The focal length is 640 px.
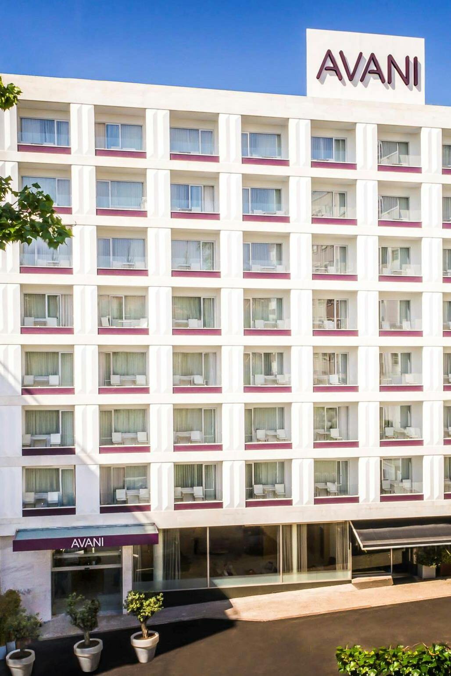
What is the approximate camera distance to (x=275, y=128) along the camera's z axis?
28.4 meters

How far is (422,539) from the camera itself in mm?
27812

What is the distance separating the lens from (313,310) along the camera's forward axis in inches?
1123

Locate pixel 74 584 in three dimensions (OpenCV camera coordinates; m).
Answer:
(-6.28, 10.24, 26.48)

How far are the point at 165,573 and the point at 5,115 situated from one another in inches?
792

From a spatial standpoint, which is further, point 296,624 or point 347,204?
point 347,204

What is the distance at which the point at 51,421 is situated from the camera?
26.5m

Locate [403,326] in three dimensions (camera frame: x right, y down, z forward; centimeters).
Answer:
(813, -51, 2905)

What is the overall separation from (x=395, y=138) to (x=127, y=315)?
48.2ft

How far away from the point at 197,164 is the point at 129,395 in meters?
10.2

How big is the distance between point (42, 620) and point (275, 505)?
10542 mm

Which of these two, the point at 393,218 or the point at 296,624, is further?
the point at 393,218

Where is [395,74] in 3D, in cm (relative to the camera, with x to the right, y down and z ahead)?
(772, -1200, 2902)

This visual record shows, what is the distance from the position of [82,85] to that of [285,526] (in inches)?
811

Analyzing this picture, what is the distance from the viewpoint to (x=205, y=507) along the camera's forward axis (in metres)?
27.1

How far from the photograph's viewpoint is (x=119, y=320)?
27.2m

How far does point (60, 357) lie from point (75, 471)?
4.73 metres

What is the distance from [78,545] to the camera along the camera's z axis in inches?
970

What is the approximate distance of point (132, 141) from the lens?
27.4 meters

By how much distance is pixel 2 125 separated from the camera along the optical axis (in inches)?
1008
